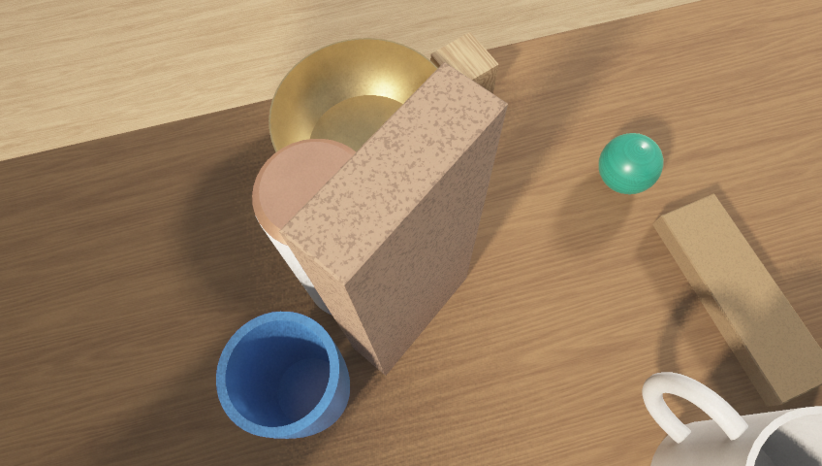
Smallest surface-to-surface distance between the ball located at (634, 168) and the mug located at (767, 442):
5 inches
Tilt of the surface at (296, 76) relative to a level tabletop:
84 deg
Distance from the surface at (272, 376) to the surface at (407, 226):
7 inches
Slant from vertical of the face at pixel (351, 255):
90 deg
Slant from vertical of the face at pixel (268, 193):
90 deg
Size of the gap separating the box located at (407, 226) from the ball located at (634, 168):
4 inches
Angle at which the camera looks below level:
68 deg
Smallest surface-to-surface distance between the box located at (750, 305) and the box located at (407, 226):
5 inches
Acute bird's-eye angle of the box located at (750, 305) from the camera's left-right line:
67 deg
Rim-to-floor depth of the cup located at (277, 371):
3 inches
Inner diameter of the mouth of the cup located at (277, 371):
2 inches
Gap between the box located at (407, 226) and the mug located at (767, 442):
4 inches
